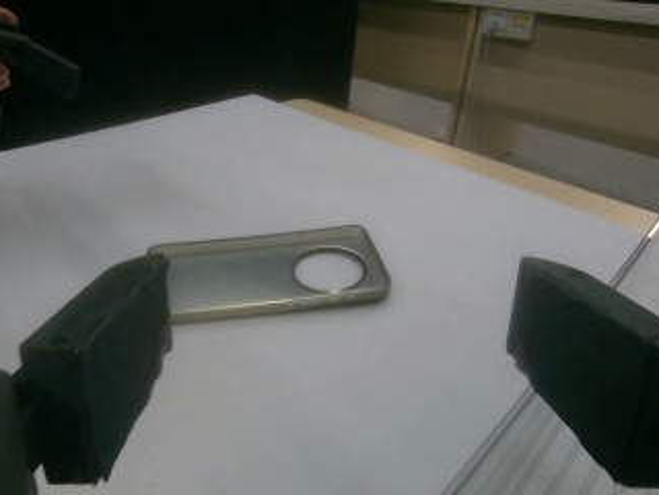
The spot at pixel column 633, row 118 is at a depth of 1.4 m.
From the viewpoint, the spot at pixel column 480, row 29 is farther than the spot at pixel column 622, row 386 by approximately 1.5 m.
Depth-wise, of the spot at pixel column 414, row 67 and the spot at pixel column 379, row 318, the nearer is the spot at pixel column 379, row 318.
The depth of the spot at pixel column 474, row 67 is 1.7 m.
